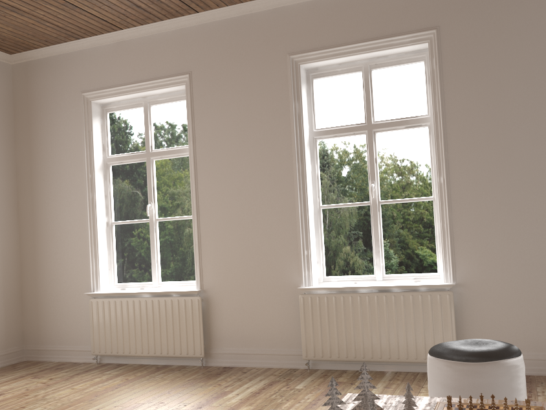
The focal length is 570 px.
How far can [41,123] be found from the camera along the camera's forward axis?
5872 mm

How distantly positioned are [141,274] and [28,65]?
2.43 m

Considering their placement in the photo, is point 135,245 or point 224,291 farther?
point 135,245

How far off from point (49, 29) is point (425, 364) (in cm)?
437

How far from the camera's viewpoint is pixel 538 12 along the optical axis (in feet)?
13.4

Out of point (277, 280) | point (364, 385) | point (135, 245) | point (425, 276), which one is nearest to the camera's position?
point (364, 385)

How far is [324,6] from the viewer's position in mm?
4725

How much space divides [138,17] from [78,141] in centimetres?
136

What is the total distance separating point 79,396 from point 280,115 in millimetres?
2696

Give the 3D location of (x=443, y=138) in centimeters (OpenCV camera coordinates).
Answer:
(129, -50, 430)

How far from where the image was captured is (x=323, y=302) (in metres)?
4.56

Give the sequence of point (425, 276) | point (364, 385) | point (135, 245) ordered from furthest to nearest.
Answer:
1. point (135, 245)
2. point (425, 276)
3. point (364, 385)

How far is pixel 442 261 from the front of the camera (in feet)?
14.6

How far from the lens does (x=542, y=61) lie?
13.3 ft

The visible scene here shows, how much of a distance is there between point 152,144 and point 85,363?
2184mm

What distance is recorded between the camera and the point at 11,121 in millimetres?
5989

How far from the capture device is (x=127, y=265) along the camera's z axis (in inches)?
223

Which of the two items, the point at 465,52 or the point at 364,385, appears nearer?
the point at 364,385

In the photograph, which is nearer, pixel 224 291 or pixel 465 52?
pixel 465 52

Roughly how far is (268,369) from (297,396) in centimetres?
89

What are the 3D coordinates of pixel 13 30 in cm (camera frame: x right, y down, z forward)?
(-234, -157, 532)

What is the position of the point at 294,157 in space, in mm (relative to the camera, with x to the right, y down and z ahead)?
(181, -391, 4774)

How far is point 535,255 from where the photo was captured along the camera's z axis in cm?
403
